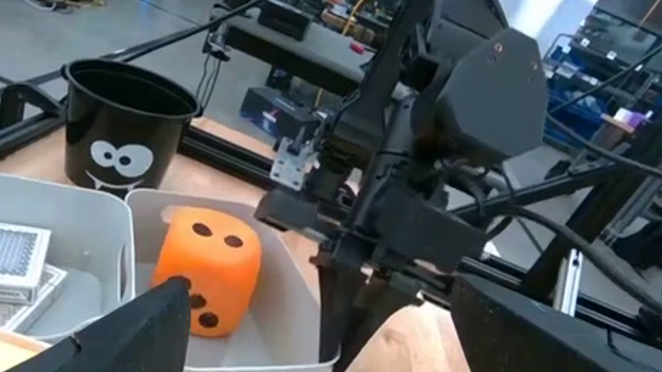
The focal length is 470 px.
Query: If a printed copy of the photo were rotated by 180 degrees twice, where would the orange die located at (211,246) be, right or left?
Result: left
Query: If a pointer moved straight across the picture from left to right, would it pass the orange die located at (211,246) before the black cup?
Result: no
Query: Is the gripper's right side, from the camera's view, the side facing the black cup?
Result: no
